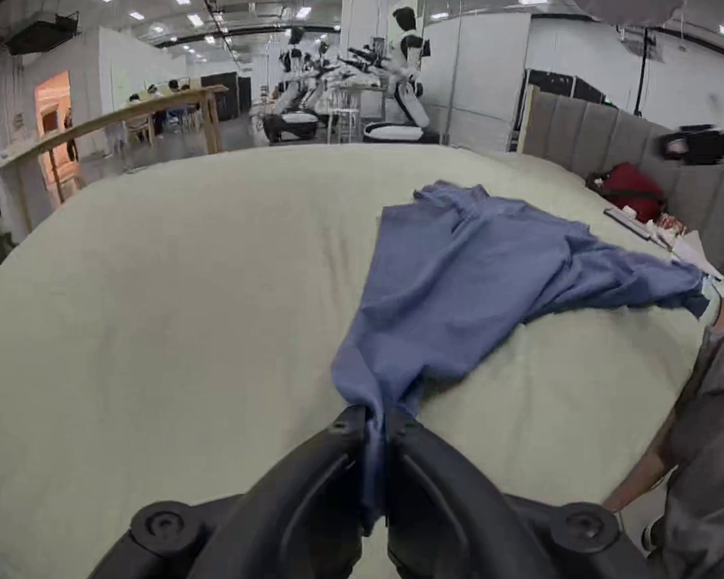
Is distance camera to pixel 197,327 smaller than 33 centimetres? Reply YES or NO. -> YES.
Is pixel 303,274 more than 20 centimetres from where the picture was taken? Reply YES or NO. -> YES.
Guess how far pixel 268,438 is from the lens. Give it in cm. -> 16 centimetres.
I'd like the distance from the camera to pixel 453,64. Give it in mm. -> 2648 millimetres.
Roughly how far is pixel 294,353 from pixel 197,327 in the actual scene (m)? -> 0.10 metres.
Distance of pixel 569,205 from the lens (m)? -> 0.60 metres.
